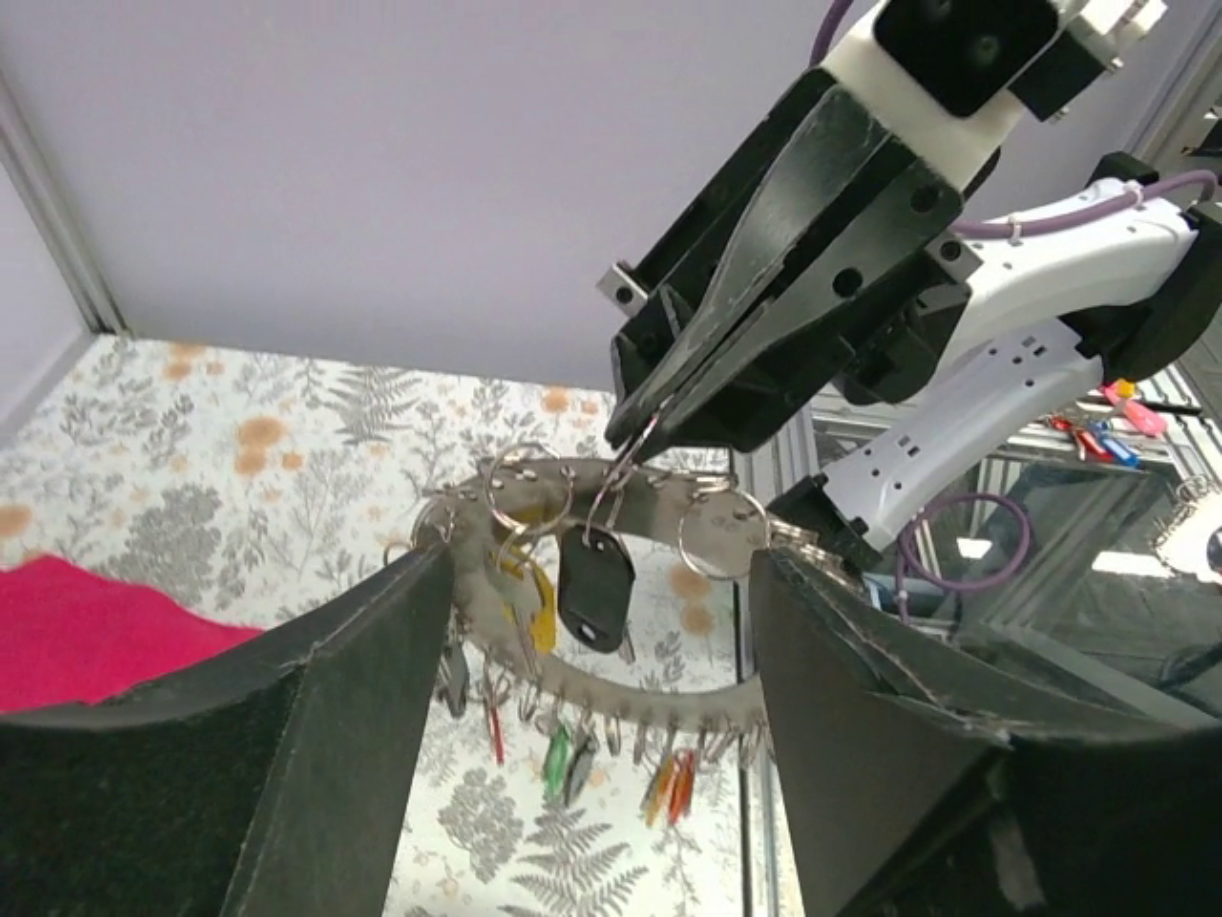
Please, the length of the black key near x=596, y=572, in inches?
Approximately 1.2 in

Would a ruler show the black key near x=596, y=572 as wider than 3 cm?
No

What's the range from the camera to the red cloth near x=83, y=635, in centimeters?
Approximately 56.5 cm

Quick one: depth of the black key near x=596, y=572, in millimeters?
Approximately 182 mm

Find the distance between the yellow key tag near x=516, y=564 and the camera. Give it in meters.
Approximately 0.178 m

